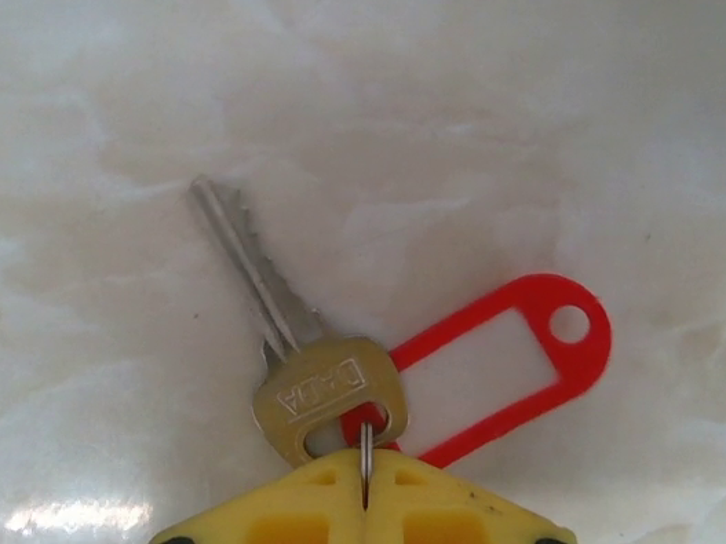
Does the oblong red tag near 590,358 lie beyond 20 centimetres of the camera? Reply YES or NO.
NO
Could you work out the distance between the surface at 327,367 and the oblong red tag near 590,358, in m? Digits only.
0.049
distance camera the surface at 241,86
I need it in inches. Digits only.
3.4
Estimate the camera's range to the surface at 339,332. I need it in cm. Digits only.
9.3
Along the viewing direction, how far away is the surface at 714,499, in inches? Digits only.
4.2
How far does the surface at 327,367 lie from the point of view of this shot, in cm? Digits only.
9.0
